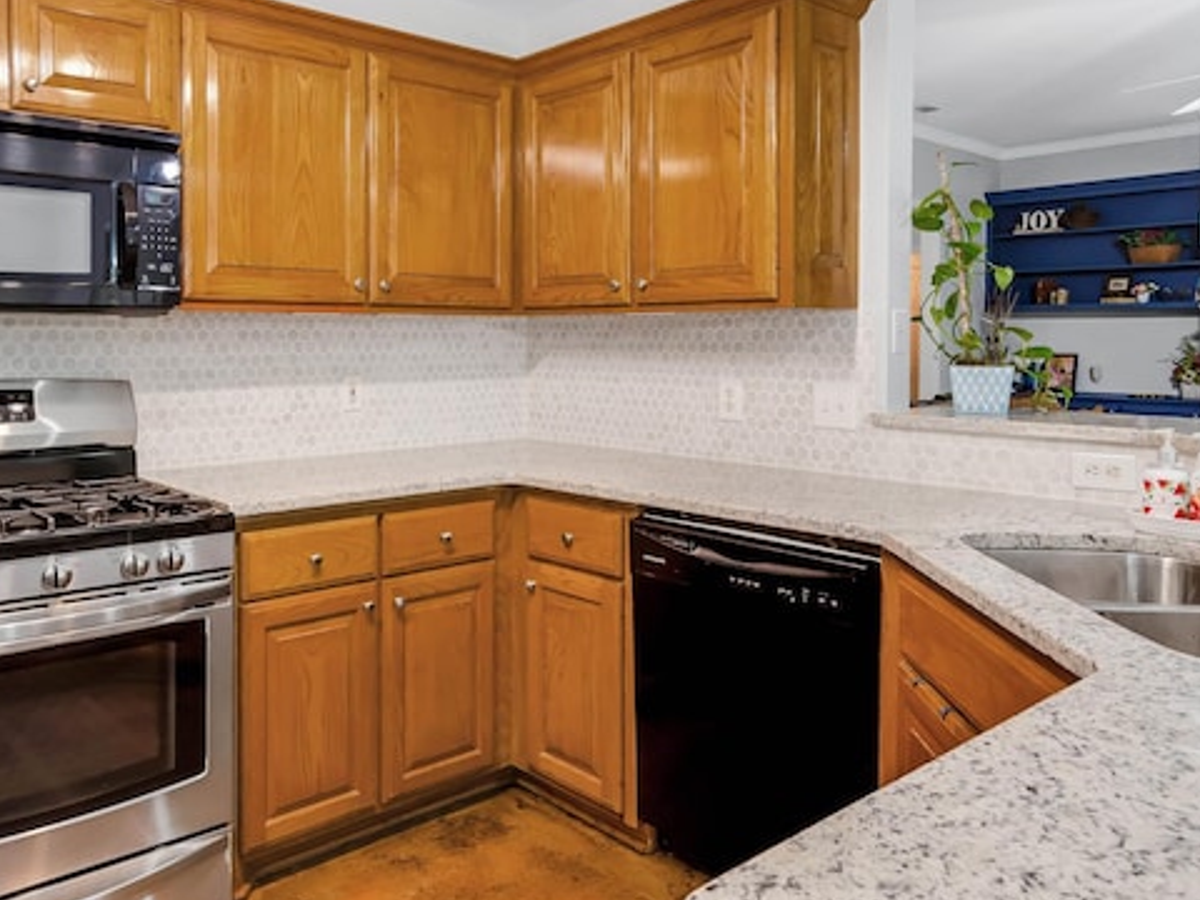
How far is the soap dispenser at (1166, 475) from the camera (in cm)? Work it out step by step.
Endpoints: (1166, 430), (1164, 520)
Real size ≈ 17.0 cm
Apparent size = √((1166 - 1164)² + (520 - 430)²) = 90 px
Focal length ≈ 1100 px
Depth = focal length · real size / apparent size = 1100 · 17.0 / 90 = 207.8 cm
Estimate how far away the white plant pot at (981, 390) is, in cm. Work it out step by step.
Endpoints: (950, 390), (1013, 390)
Real size ≈ 15.8 cm
Apparent size = 1013 - 950 = 63 px
Depth = focal length · real size / apparent size = 1100 · 15.8 / 63 = 275.9 cm
